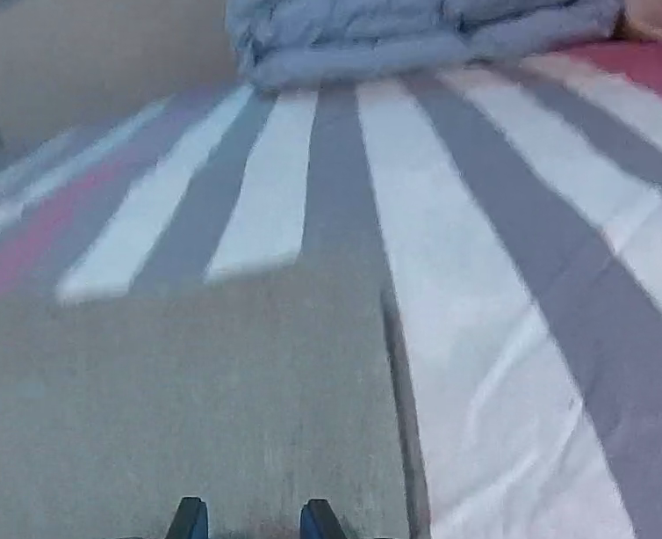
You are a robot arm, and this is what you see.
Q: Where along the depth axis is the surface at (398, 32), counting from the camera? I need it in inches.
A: 32
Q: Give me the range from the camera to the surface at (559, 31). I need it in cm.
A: 78
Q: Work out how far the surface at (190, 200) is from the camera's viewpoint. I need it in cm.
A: 45
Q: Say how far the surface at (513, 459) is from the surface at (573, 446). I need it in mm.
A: 16
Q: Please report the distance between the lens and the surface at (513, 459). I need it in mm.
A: 152
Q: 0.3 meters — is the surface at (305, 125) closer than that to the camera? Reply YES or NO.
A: NO
